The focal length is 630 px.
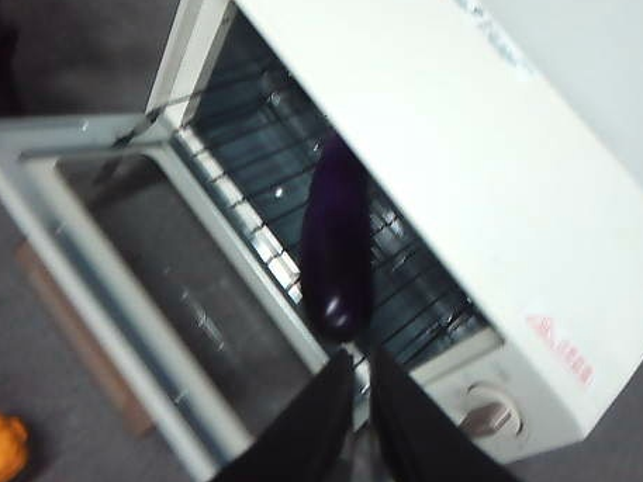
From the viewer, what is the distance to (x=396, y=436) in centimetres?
8.7

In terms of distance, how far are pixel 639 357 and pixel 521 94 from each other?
0.20 metres

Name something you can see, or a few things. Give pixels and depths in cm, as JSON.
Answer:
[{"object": "oven", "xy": [460, 134], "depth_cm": 40.4}]

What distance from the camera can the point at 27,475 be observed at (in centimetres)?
40.1

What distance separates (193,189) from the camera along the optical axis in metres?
0.50

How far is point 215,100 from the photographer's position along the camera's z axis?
506 mm

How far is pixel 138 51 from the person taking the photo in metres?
0.59

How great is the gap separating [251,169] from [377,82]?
173mm

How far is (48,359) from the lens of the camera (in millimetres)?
436

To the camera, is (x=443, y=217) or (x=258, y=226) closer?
(x=443, y=217)

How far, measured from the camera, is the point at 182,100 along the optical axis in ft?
1.60

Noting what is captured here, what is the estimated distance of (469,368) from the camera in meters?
0.37

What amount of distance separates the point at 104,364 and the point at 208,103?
21.1cm

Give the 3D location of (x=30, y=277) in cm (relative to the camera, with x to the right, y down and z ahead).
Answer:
(-20.0, 2.5, 45.3)

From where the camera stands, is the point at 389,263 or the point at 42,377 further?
the point at 389,263

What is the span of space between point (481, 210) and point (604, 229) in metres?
0.10

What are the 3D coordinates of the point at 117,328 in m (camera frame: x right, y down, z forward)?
(-0.108, 0.046, 0.349)

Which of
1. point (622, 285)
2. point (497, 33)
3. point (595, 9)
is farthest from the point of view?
point (595, 9)
